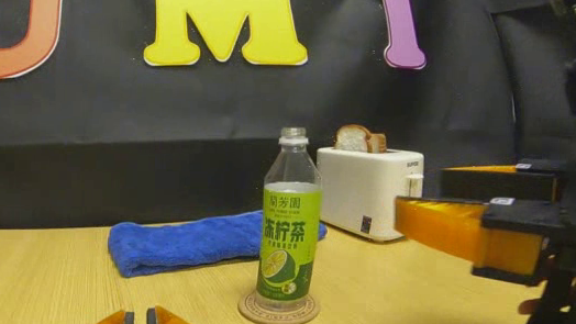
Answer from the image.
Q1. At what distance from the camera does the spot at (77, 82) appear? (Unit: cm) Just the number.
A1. 55.8

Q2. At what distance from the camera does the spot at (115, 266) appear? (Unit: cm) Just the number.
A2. 42.8

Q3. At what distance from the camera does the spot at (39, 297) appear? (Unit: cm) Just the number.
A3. 30.0

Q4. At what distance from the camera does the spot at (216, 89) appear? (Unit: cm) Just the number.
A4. 66.6

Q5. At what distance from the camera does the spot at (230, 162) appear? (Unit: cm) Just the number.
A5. 68.5

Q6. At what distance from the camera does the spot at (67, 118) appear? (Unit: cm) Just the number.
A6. 54.9

